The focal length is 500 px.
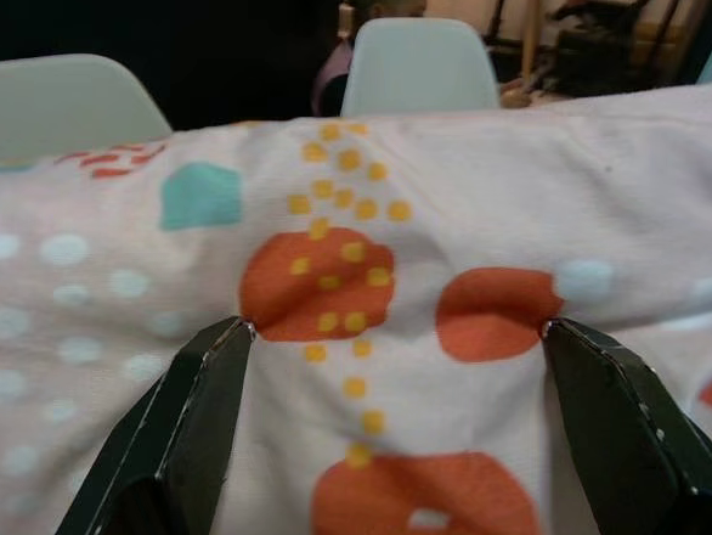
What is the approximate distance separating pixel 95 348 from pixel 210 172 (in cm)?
4.5

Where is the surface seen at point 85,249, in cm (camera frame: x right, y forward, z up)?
(-5.5, 10.3, 0.4)

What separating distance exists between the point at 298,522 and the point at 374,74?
886 mm

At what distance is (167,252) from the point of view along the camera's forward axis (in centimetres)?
10.4

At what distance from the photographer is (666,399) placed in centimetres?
7.7

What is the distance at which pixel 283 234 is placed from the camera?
0.354 ft

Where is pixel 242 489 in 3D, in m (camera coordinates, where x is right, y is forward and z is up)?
(-0.023, 0.100, -0.045)

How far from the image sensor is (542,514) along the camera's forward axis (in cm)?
9.5

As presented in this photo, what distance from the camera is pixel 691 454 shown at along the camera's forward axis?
68mm

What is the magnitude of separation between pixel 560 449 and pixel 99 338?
9.9 centimetres

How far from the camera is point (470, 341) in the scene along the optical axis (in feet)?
0.353

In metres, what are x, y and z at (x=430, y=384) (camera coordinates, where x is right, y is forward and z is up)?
(0.016, 0.103, -0.024)

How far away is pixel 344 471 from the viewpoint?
97mm

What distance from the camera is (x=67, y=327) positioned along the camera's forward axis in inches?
4.06

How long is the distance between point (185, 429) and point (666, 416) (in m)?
0.073

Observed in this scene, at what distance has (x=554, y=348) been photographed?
0.350ft

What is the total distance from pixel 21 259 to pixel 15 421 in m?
0.032
